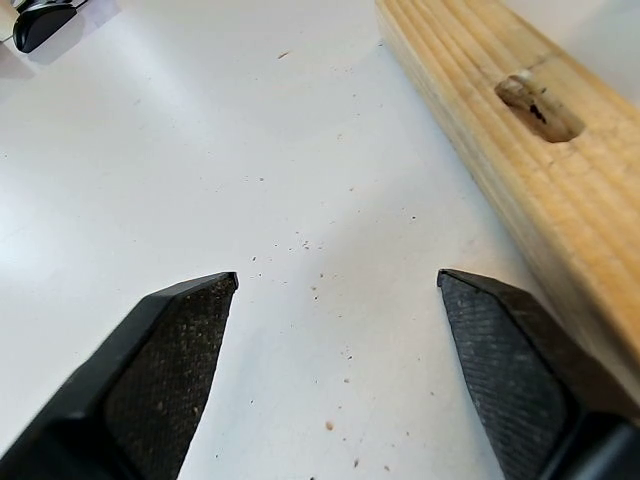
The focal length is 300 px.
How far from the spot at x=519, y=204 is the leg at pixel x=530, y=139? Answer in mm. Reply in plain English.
The actual distance between the leg at pixel x=530, y=139 and the spot at x=519, y=204 is close to 21 mm.

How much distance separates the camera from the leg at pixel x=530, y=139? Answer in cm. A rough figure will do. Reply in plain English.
Seen from the camera, the leg at pixel x=530, y=139 lies at a depth of 9 cm.

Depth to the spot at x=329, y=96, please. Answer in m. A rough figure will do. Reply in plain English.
The camera is separated from the spot at x=329, y=96 by 0.16 m.

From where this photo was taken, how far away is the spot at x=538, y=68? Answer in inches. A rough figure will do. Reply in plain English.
Measured from the camera, the spot at x=538, y=68 is 4 in away.

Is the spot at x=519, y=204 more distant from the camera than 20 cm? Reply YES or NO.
NO.

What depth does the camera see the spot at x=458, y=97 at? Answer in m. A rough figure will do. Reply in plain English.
The spot at x=458, y=97 has a depth from the camera of 0.11 m.

